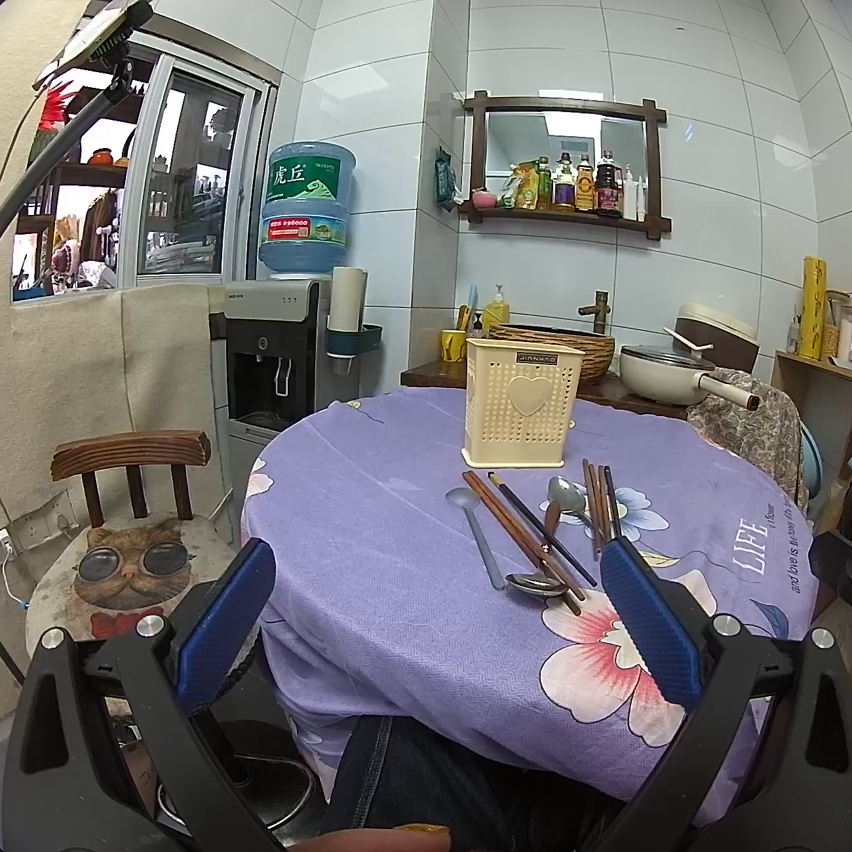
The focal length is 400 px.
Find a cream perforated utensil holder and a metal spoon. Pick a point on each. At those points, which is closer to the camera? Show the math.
Cream perforated utensil holder: pixel (521, 388), depth ≈ 47.8 cm
Metal spoon: pixel (565, 492), depth ≈ 40.6 cm
Compare the depths: 40.6 < 47.8
Answer: metal spoon
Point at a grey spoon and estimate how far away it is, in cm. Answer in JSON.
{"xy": [463, 498], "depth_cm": 41.2}
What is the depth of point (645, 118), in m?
1.012
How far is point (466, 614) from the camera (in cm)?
25.5
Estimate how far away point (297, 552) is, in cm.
30.9
